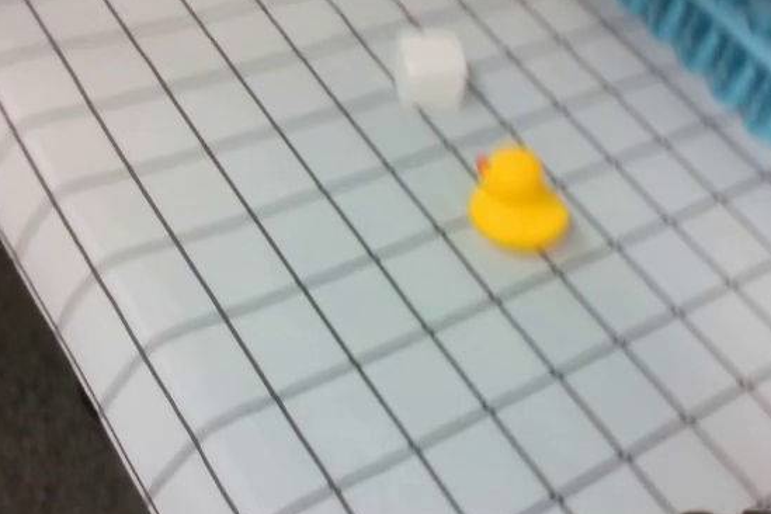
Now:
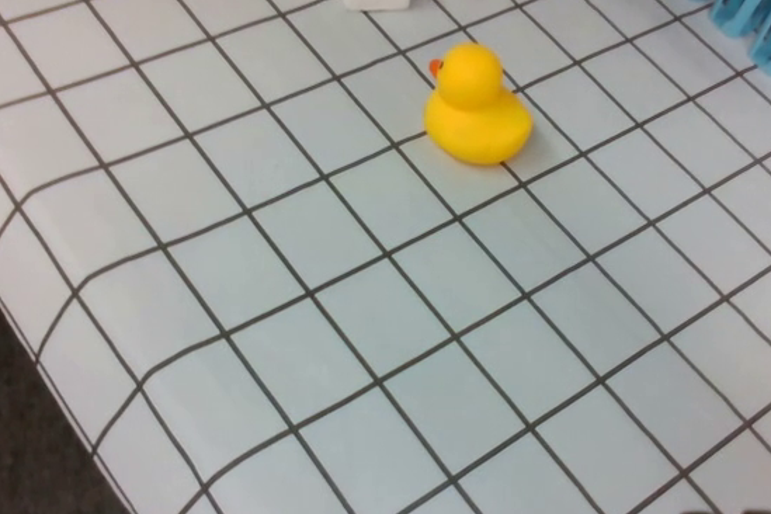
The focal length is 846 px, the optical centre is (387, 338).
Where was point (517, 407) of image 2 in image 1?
[546, 482]
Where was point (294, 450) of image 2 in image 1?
[336, 510]
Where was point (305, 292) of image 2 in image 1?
[353, 365]
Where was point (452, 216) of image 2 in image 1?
[492, 300]
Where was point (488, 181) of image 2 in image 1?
[526, 270]
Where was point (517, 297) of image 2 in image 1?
[550, 377]
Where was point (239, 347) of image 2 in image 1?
[289, 412]
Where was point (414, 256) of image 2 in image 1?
[455, 335]
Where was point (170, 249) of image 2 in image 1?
[232, 321]
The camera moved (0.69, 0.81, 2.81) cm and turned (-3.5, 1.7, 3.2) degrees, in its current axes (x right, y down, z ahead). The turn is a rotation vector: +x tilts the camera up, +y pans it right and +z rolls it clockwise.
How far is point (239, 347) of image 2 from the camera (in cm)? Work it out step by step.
In image 1: (289, 412)
Lens distortion: small
Corrected for the turn = (289, 412) rotated by (3.5, -1.7, -3.2) degrees = (267, 366)
Disparity in x = 267 − 239 = 28 px
Pixels from centre = 267 − 387 = -120 px
Depth = (focal length × move right − pixels from centre × move ahead) / disparity = (846 × 0.69 − (-120) × 2.81) / 28 = (583.74 − (-337.2)) / 28 = 920.94 / 28 = 32.9 cm
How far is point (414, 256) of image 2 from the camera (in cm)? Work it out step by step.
In image 1: (455, 335)
Lens distortion: small
Corrected for the turn = (455, 335) rotated by (3.5, -1.7, -3.2) degrees = (428, 280)
Disparity in y = 280 − 256 = 24 px
Pixels from centre = 280 − 338 = -58 px
Depth = (focal length × move down − pixels from centre × move ahead) / disparity = (846 × 0.81 − (-58) × 2.81) / 24 = (685.26 − (-162.98)) / 24 = 848.24 / 24 = 35.3 cm
